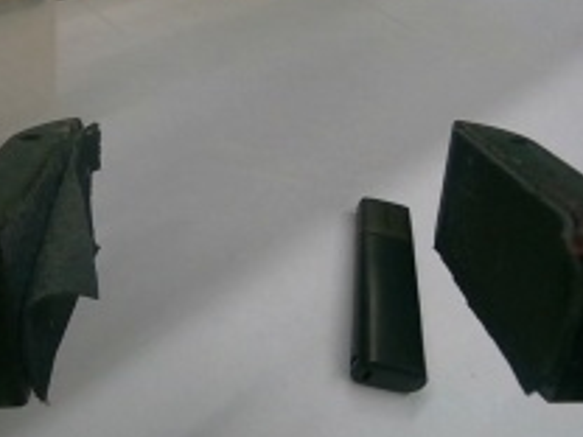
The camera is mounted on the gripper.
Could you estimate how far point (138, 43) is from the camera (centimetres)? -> 23.0 cm
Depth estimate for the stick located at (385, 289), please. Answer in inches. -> 6.6 in
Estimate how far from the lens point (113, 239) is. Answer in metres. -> 0.166 m
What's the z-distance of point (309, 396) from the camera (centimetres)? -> 15.0 cm
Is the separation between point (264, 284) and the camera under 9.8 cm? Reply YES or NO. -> NO
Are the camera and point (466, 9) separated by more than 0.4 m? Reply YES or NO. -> NO
